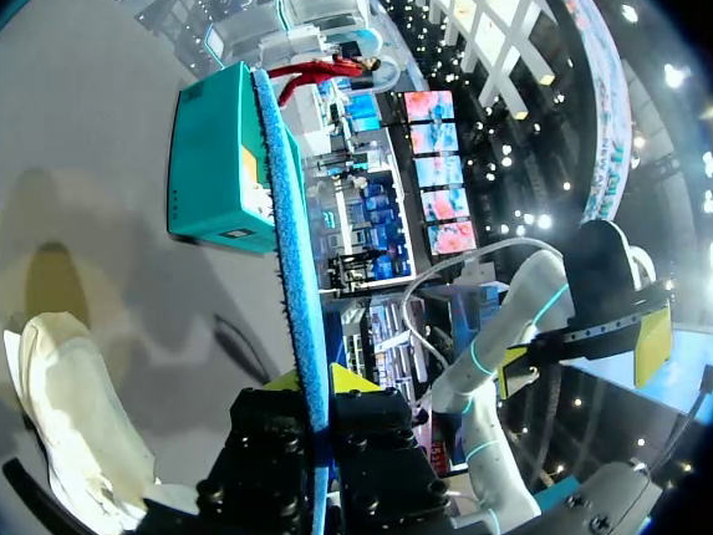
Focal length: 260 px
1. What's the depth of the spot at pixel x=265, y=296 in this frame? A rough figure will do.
66 centimetres
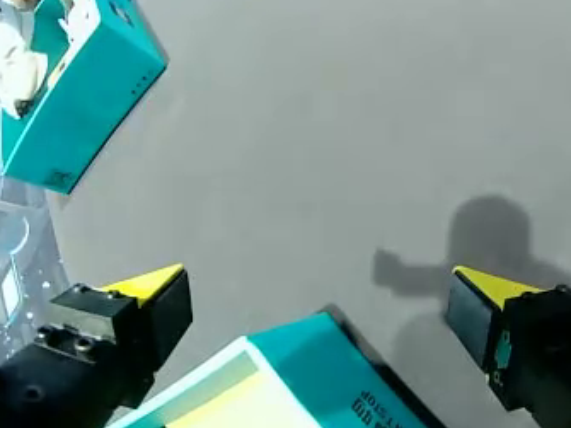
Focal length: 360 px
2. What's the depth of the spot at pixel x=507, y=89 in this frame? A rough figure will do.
28 centimetres
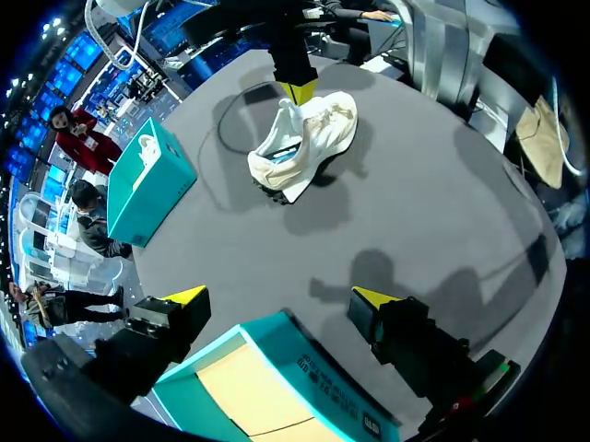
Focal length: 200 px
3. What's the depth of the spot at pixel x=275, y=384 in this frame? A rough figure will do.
27 centimetres
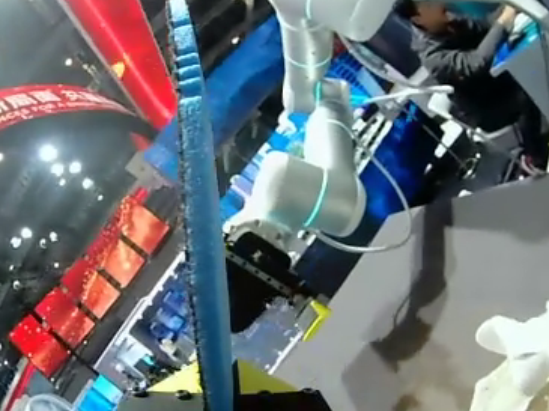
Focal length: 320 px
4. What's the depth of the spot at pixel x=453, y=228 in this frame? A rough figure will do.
60 centimetres
